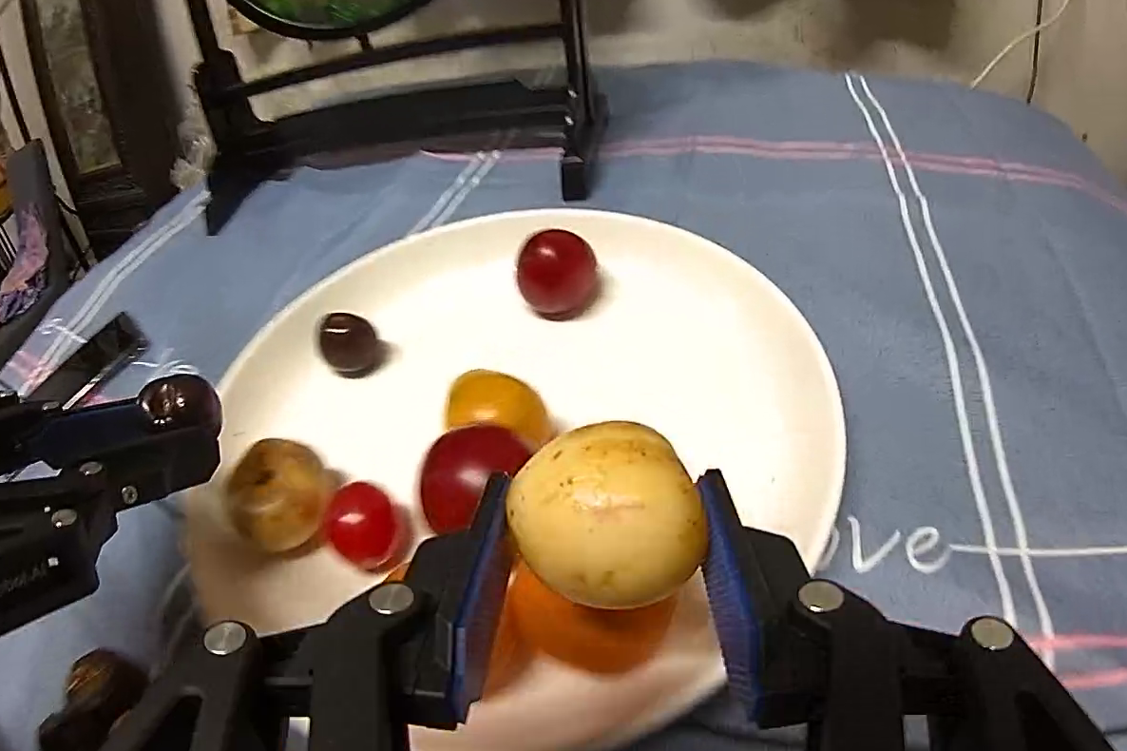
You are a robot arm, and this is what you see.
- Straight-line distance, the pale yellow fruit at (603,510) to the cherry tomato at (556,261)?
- Roughly 17.5 cm in a straight line.
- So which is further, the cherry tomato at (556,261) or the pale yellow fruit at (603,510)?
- The cherry tomato is further away.
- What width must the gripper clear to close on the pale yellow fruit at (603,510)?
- Close to 3.4 cm.
